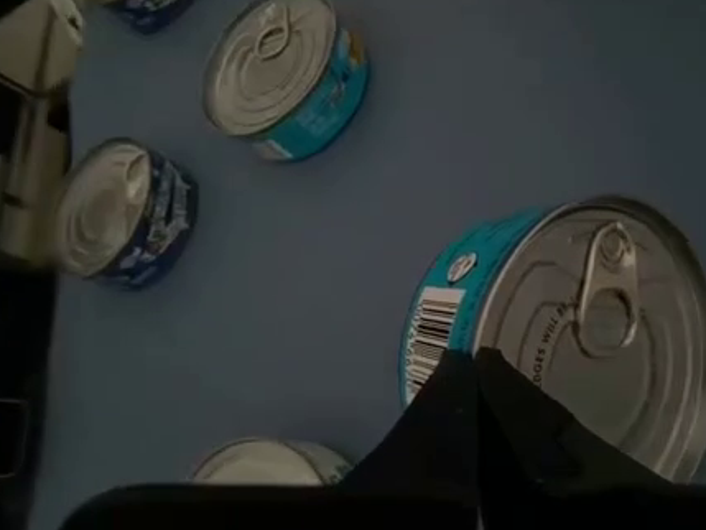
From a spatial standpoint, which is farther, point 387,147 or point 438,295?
point 387,147

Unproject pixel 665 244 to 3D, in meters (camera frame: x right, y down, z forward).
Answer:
(0.078, -0.005, 0.125)

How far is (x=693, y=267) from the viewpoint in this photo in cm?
12.8

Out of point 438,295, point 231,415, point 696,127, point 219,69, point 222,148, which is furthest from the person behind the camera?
point 222,148

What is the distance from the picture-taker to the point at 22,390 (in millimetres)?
346

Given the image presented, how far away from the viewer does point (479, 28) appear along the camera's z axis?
0.815 ft

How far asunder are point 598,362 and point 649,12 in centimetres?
16.3

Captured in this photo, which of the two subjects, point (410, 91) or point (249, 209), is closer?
point (410, 91)

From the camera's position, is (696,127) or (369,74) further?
(369,74)

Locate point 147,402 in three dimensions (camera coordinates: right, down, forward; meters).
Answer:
(-0.108, 0.073, 0.295)

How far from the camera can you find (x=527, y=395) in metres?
0.08

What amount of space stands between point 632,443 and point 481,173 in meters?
0.13

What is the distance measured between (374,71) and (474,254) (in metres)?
0.19

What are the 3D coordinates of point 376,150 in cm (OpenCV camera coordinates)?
(1.2, -5.5, 26.0)

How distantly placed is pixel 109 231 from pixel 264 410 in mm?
138

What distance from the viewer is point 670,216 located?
0.18 meters

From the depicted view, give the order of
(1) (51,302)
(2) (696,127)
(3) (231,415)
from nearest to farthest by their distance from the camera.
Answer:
(2) (696,127) < (3) (231,415) < (1) (51,302)

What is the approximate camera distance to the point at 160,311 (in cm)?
31.2

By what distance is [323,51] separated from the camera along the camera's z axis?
0.26m

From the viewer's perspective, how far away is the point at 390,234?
0.789ft

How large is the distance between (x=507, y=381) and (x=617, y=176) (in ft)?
0.46

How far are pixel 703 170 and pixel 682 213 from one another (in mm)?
17

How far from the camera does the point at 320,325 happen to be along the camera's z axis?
9.73 inches
